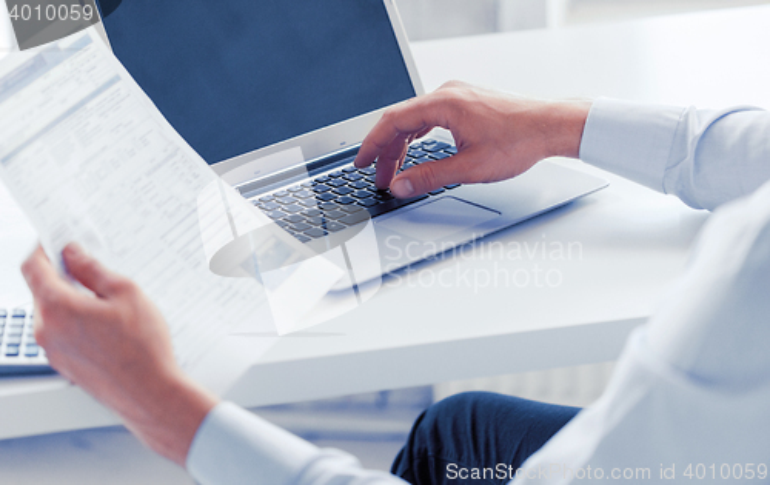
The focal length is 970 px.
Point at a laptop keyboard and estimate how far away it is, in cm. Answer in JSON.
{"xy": [344, 196], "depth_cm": 82.2}
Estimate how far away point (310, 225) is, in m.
0.766
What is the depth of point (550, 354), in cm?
65.8
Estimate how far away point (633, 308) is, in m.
0.666
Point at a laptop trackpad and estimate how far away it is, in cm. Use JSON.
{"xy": [438, 219], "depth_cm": 77.4}
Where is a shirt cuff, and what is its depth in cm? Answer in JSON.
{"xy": [630, 139], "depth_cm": 80.7}
